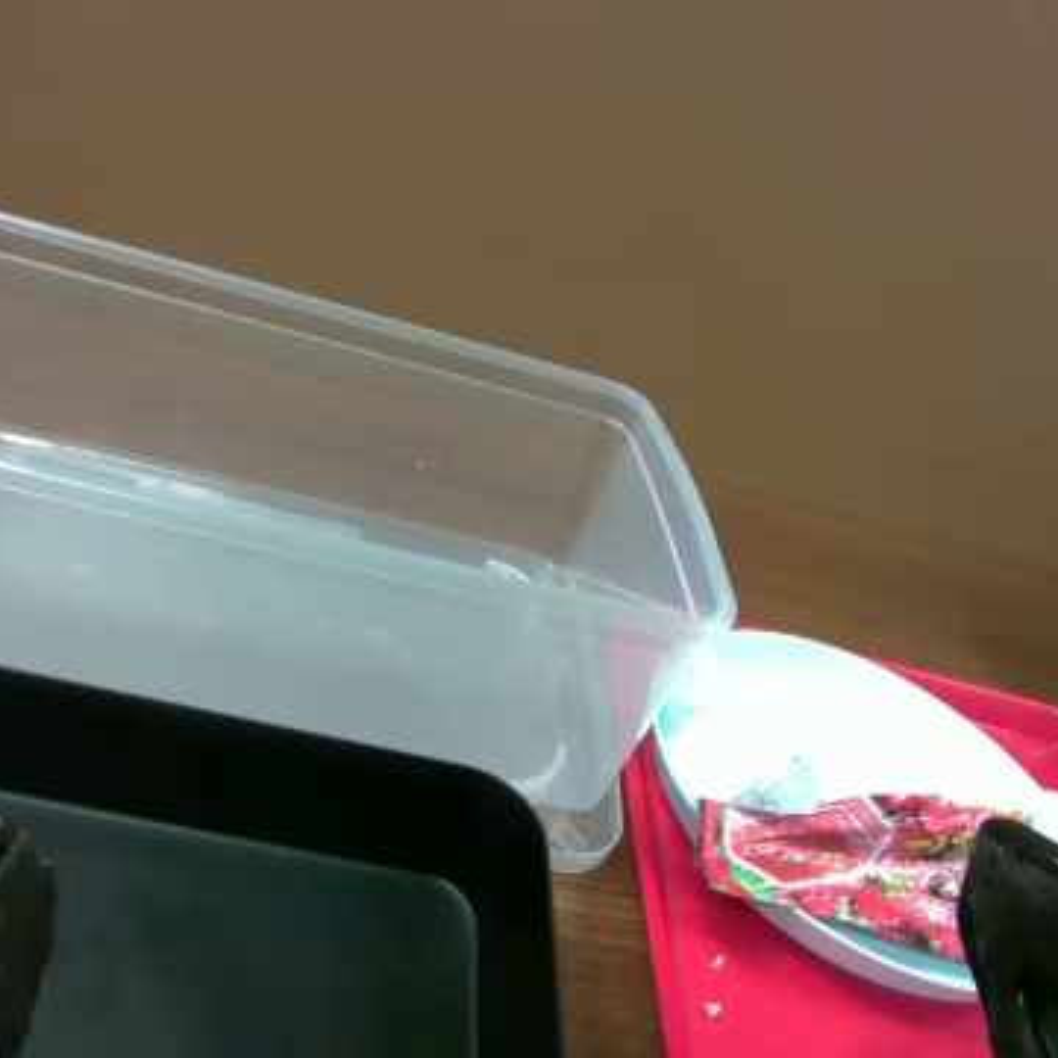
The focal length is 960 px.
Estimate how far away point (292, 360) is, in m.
0.416
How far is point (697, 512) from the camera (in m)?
0.344
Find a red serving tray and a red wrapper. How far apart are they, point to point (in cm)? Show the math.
Red serving tray: at (756, 1000), depth ≈ 29.9 cm
Red wrapper: at (862, 856), depth ≈ 32.0 cm
Difference in the image plane ≈ 5.6 cm
Depth difference = 32.0 - 29.9 = 2.1 cm
Straight-line distance = √(difference in the image plane² + depth difference²) = √(5.6² + 2.1²) = 6.0 cm
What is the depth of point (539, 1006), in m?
0.246
